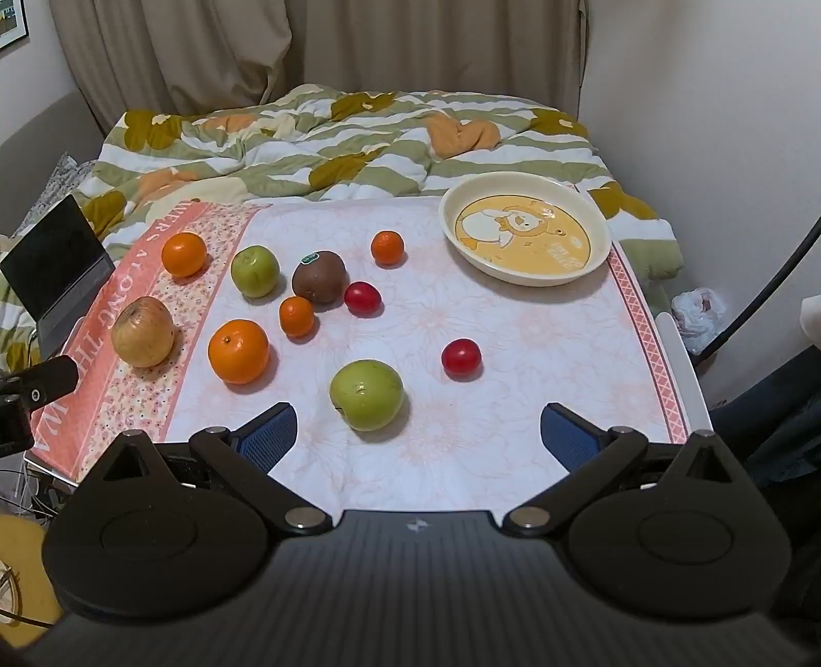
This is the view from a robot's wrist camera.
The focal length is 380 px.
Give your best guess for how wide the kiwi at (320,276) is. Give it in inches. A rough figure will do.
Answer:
Maybe 2 inches.
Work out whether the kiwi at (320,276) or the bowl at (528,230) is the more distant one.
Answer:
The bowl, I'd say.
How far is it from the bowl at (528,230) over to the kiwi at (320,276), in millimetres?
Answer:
Looks like 252 millimetres.
